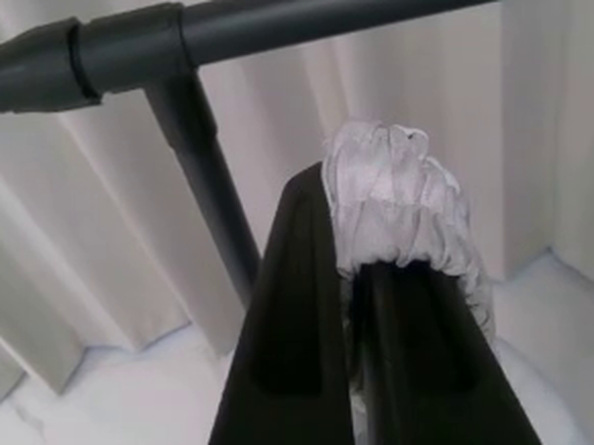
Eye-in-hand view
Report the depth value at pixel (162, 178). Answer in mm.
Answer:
~1136 mm
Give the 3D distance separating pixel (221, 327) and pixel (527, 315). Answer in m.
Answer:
~0.636 m
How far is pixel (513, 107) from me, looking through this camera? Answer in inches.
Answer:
~41.7 in
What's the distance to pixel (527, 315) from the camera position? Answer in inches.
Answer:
~53.7 in
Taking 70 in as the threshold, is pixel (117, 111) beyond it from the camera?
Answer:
no
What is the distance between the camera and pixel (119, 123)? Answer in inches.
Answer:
~40.5 in
